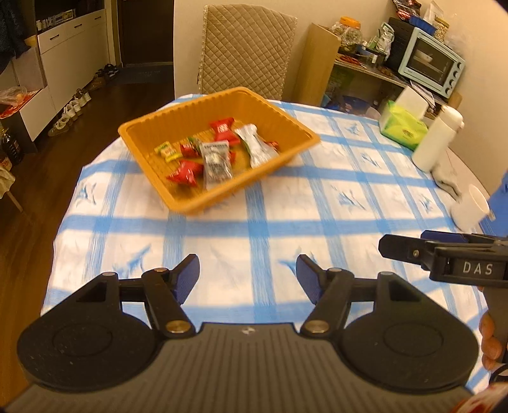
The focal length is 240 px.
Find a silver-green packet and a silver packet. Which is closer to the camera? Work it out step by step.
Silver-green packet: pixel (257, 147), depth: about 40.6 cm
Silver packet: pixel (215, 162), depth: about 35.2 cm
Depths: 35.2 < 40.6
Answer: silver packet
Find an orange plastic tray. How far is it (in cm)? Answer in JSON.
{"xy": [304, 144], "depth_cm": 36.3}
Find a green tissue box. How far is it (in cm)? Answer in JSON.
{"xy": [403, 127], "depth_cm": 51.5}
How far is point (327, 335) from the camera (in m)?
0.056
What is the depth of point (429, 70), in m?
0.859
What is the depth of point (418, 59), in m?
0.826
